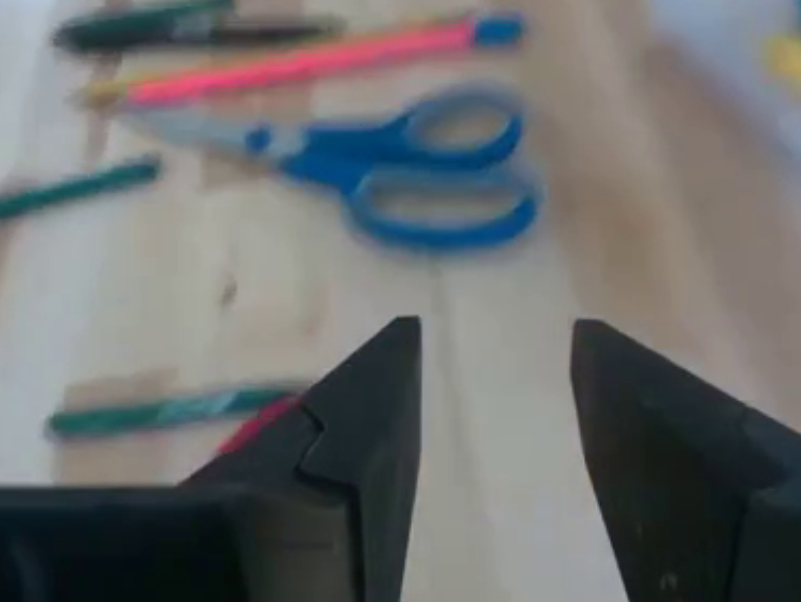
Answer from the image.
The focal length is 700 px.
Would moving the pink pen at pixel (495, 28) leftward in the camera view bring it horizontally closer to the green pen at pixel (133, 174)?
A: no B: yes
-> B
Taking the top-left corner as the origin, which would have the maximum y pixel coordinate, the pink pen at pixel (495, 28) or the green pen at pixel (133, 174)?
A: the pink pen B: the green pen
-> B
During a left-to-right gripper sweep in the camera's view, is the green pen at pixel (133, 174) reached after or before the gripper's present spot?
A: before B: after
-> A
